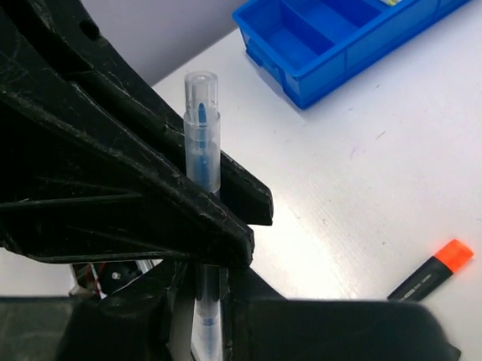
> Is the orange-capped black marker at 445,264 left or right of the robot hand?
right
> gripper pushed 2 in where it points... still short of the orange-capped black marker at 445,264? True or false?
true
